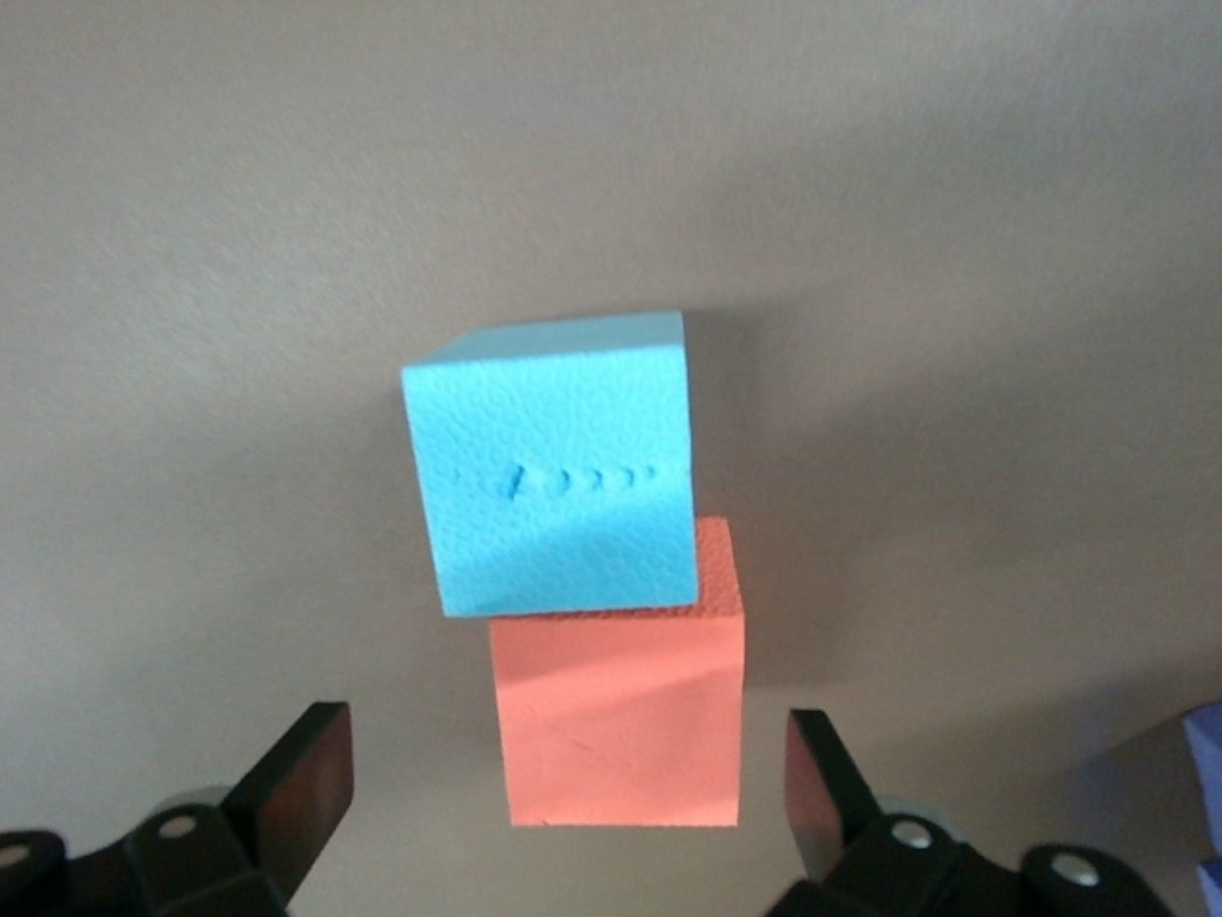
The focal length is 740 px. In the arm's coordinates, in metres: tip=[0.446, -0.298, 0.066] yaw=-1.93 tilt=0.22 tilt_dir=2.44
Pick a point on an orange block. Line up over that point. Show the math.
Orange block: pixel (617, 702)
Spot straight below the gripper: (579, 702)
Offset right in the picture ~ 0.009 m
Offset up in the picture ~ 0.000 m
Picture right, in the arm's axes = (cos(yaw), sin(yaw)) = (cos(-1.93), sin(-1.93)) = (-0.352, -0.936)
Picture up, in the arm's axes = (-sin(yaw), cos(yaw)) = (0.936, -0.352)
Move = offset right * picture right + offset up * picture up = 0.009 * (-0.352, -0.936) + 0.000 * (0.936, -0.352) = (-0.003, -0.008) m
Goal = tip + move = (0.446, -0.298) + (-0.003, -0.008) = (0.443, -0.306) m
Length of the move = sqrt((-0.003)**2 + (-0.008)**2) = 0.009 m
Already lined up (within 0.02 m)? 0.009 < 0.02, so yes
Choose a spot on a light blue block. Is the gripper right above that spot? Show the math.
Light blue block: pixel (548, 428)
Spot straight below the gripper: (579, 702)
Offset right in the picture ~ -0.004 m
Offset up in the picture ~ 0.069 m
Picture right, in the arm's axes = (cos(yaw), sin(yaw)) = (cos(-1.93), sin(-1.93)) = (-0.352, -0.936)
Picture up, in the arm's axes = (-sin(yaw), cos(yaw)) = (0.936, -0.352)
Move = offset right * picture right + offset up * picture up = -0.004 * (-0.352, -0.936) + 0.069 * (0.936, -0.352) = (0.066, -0.021) m
Goal = tip + move = (0.446, -0.298) + (0.066, -0.021) = (0.512, -0.319) m
Length of the move = sqrt(0.066**2 + (-0.021)**2) = 0.069 m
Lined up (within 0.02 m)? 0.069 >= 0.02, so no
